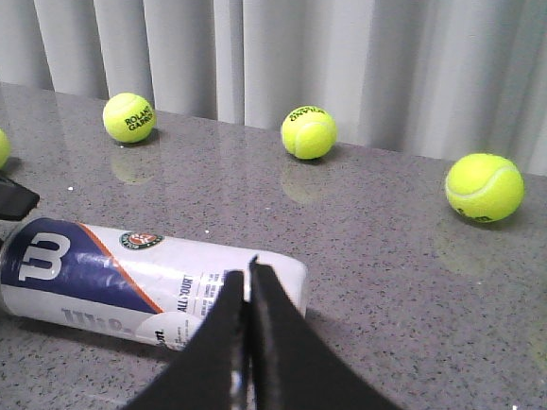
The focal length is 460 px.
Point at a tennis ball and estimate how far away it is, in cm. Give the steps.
Pixel: (308, 129)
Opposite edges: (289, 113), (327, 151)
Apparent size = √((327 − 289)² + (151 − 113)²) = 54 px
True size ≈ 6.7 cm
Distance = focal length × true size ÷ apparent size = 460 × 6.7 ÷ 54 = 57.1 cm
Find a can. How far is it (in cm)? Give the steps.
Pixel: (145, 287)
Opposite edges: (142, 342), (158, 236)
Apparent size = √((158 − 142)² + (342 − 236)²) = 107 px
True size ≈ 6.8 cm
Distance = focal length × true size ÷ apparent size = 460 × 6.8 ÷ 107 = 29.2 cm
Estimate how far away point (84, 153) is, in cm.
62.2
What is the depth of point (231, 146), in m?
0.638
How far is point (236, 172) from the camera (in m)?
0.571
